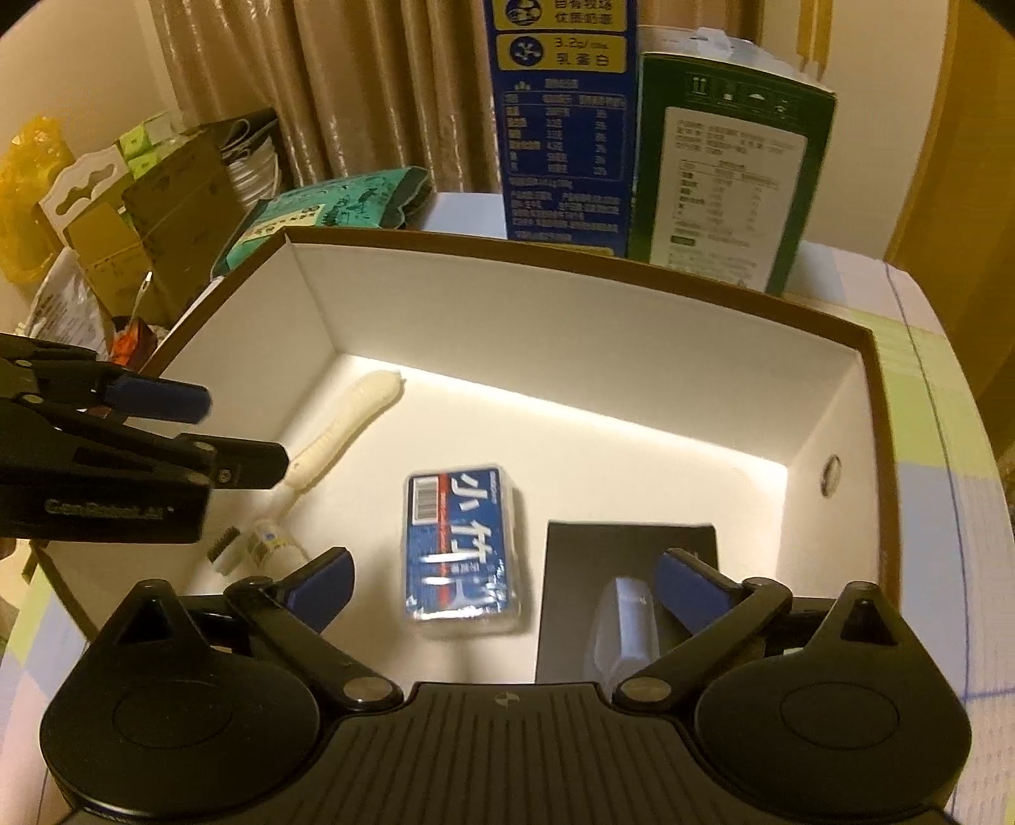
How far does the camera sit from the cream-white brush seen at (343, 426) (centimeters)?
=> 28.2 cm
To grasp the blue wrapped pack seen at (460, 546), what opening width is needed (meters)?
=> 0.049 m
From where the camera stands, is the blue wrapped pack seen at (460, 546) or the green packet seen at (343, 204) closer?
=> the blue wrapped pack
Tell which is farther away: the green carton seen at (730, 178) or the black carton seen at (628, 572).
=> the green carton
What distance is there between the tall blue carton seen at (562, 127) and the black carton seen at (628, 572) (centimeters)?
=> 25.8 cm
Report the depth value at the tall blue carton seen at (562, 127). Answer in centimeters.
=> 25.0 cm
